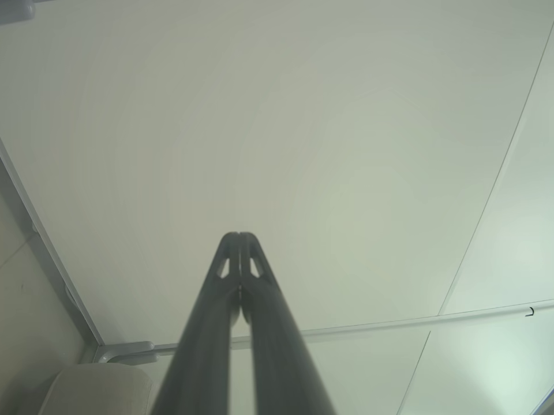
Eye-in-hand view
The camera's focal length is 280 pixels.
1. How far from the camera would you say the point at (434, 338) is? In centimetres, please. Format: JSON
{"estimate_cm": 103}
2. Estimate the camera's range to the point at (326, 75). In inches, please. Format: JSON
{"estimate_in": 23}
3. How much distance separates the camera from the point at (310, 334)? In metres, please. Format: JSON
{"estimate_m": 0.96}
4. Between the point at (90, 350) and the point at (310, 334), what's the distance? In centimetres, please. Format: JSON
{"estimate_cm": 77}
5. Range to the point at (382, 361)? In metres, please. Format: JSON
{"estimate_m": 1.07}
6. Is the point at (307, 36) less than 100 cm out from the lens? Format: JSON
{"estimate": true}
